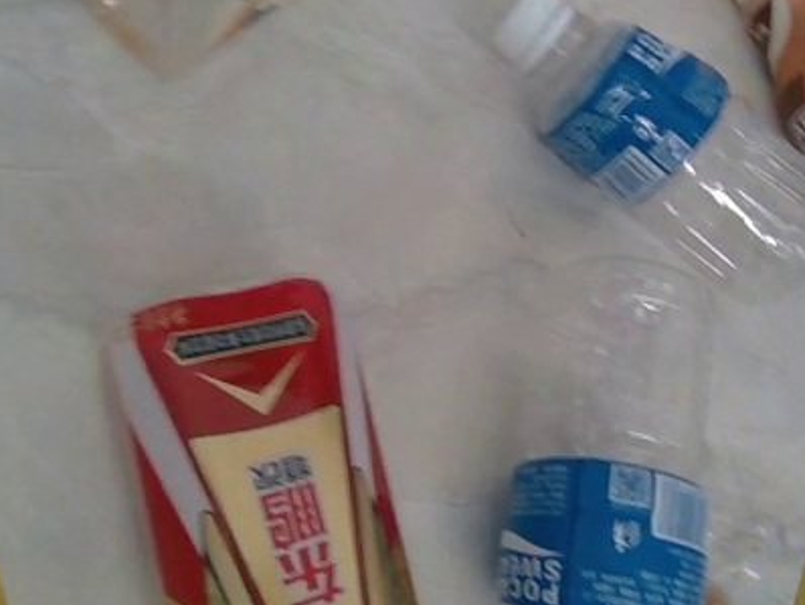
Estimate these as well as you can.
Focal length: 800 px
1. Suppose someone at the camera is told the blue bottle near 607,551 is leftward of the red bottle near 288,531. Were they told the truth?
no
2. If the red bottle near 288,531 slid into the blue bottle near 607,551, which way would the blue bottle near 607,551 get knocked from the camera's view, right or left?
right
